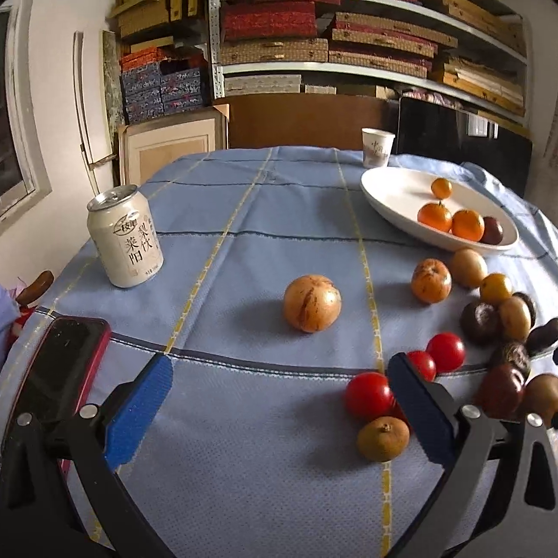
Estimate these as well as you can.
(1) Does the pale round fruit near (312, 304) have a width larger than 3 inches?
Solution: no
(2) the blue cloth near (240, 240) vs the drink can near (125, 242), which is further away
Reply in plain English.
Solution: Depth comparison of the blue cloth near (240, 240) and the drink can near (125, 242): the farther is the blue cloth.
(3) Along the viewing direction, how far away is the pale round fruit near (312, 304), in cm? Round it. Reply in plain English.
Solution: The z-distance from the camera to the pale round fruit near (312, 304) is 18 centimetres.
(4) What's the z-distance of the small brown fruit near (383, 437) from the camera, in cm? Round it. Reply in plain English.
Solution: In this image, the depth of the small brown fruit near (383, 437) is roughly 11 centimetres.
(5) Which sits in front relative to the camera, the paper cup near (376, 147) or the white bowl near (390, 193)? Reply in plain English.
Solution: Measured from the camera, the closer of the paper cup near (376, 147) and the white bowl near (390, 193) is the white bowl.
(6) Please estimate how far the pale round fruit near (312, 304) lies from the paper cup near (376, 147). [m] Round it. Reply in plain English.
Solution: Taking depth into account, the pale round fruit near (312, 304) and the paper cup near (376, 147) are 0.45 metres apart.
